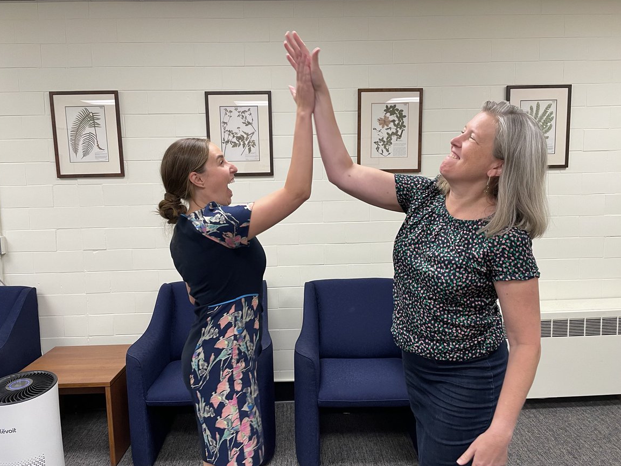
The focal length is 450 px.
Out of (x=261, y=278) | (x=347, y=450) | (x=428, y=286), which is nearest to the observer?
(x=428, y=286)

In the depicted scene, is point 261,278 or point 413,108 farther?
point 413,108

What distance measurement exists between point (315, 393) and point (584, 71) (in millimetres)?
2678

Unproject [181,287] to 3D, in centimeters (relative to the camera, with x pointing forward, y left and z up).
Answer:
(295, 84, -36)

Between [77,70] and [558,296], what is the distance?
3.55 meters

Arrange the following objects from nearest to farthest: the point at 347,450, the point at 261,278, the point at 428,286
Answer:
the point at 428,286 → the point at 261,278 → the point at 347,450

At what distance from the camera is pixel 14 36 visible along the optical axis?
2842 mm

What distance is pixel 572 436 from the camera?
2683 mm

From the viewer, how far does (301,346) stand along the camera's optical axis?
244 centimetres

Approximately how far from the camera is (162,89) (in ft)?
9.55

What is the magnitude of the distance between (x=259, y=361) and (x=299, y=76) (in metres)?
1.59

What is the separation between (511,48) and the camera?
2.97 metres

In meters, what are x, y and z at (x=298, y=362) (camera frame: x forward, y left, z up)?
(2.37, 0.06, -0.68)

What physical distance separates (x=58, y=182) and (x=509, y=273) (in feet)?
9.29

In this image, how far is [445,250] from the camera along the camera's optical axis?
123 centimetres

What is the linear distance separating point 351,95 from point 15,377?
8.05ft

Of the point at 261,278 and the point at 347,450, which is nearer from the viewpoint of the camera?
the point at 261,278

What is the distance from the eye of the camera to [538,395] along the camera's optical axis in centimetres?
297

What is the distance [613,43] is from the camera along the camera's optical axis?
299 centimetres

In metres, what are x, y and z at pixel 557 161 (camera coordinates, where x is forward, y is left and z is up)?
(3.04, -1.65, 0.48)

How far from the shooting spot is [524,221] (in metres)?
1.18

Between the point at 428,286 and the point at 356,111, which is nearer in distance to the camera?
the point at 428,286

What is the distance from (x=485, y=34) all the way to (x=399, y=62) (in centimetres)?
59
